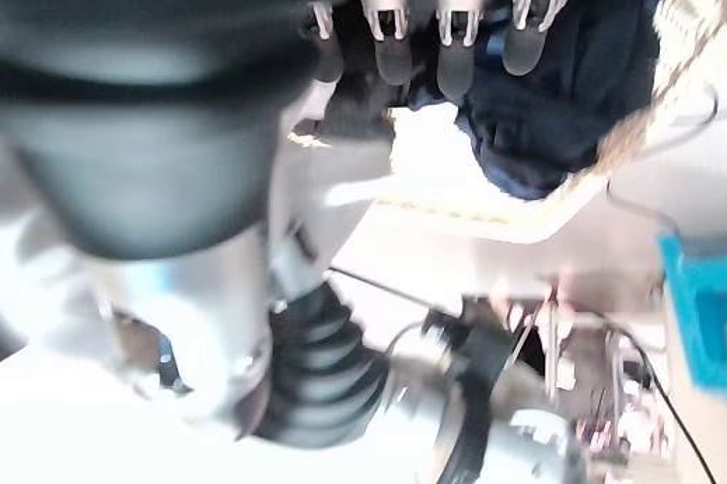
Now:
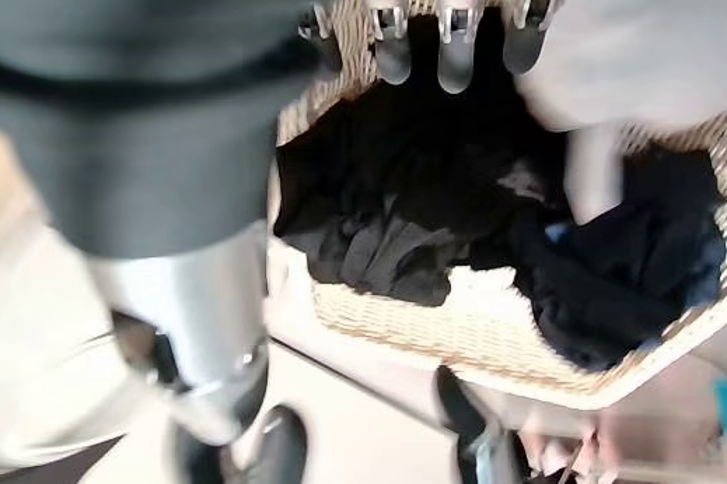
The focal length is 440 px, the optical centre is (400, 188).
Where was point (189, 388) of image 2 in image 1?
on the gripper
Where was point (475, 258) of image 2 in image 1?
[413, 98]
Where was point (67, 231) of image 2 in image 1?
on the gripper
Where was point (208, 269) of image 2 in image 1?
on the gripper
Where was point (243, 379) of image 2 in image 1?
on the gripper
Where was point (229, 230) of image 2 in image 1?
on the gripper
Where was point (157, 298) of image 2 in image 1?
on the gripper
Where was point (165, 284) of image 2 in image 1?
on the gripper
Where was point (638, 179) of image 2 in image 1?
out of view
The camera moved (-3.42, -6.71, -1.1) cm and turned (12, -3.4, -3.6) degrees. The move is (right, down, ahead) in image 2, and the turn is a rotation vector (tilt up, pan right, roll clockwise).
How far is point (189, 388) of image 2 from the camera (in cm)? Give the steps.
Same point in image 1: it moves with the camera, so can't triangulate
Depth ≈ 8.8 cm
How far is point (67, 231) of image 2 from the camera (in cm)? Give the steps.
Same point in image 1: it moves with the camera, so can't triangulate
Depth ≈ 6.7 cm
